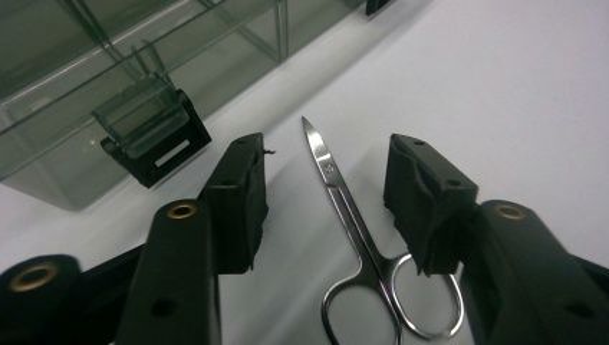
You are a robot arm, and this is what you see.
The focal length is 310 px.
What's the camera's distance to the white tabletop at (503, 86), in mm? around 129 mm
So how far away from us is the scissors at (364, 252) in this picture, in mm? around 99 mm
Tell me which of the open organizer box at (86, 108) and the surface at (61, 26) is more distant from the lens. the surface at (61, 26)
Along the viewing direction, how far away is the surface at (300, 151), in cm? around 11.5 cm
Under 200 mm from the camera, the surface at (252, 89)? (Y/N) Y
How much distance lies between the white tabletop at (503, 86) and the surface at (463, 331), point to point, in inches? around 3.9 in
